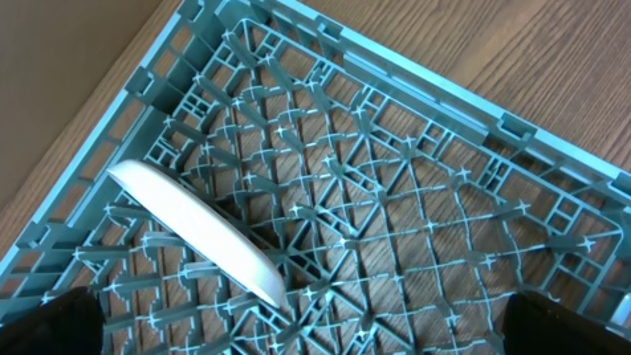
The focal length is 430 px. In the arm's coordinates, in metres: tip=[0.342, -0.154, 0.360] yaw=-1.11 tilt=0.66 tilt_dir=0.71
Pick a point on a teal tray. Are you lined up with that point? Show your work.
Teal tray: at (422, 208)
Going straight down, the gripper lands at: (370, 259)
Gap right in the image ≈ 0.054 m
Gap up in the image ≈ 0.050 m
Image right, in the arm's axes = (cos(yaw), sin(yaw)) = (cos(-1.11), sin(-1.11)) = (0.445, -0.896)
Image up, in the arm's axes = (-sin(yaw), cos(yaw)) = (0.896, 0.445)
Move = gap right · image right + gap up · image up = 0.054 · (0.445, -0.896) + 0.050 · (0.896, 0.445) = (0.069, -0.026) m
Goal = tip + move = (0.342, -0.154) + (0.069, -0.026) = (0.411, -0.180) m
Length of the move = √(0.069² + (-0.026)²) = 0.074 m
Lined up (within 0.02 m)? 0.074 ≥ 0.02, so no
